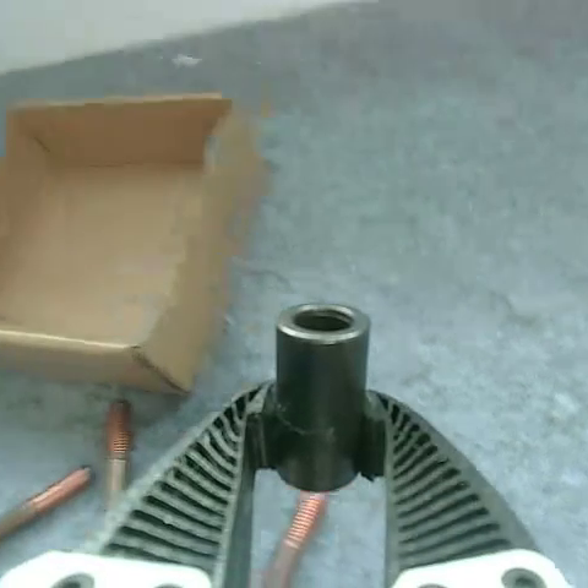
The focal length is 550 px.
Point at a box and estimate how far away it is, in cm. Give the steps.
Position in the image: (98, 235)
Endpoints: (84, 379), (118, 100)
Apparent size = √((118 - 84)² + (379 - 100)²) = 281 px
Real size ≈ 15.6 cm
Distance = focal length · real size / apparent size = 550 · 15.6 / 281 = 30.5 cm
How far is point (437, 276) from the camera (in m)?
0.27
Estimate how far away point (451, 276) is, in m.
0.27
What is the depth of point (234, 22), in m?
0.41
